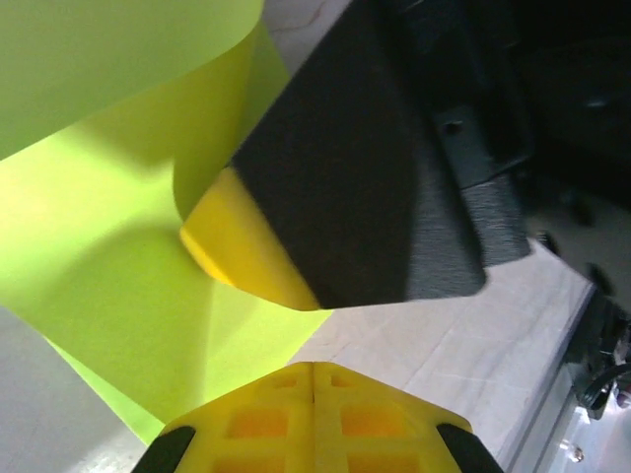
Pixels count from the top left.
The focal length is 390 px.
The camera is separated from pixel (320, 348) by 5 inches.
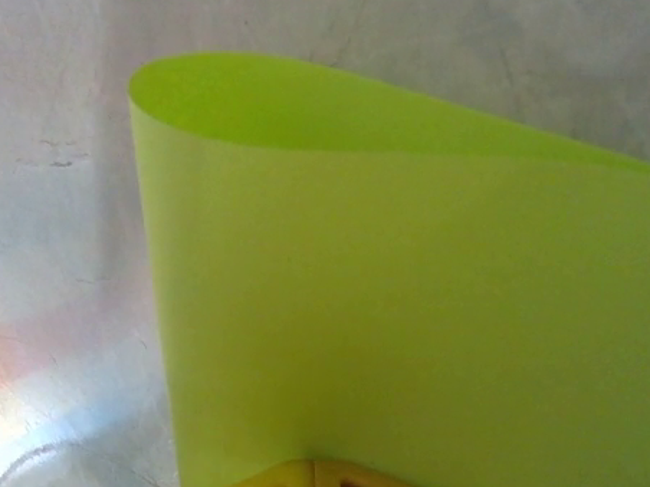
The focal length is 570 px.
The camera is separated from pixel (552, 119) by 2 inches.
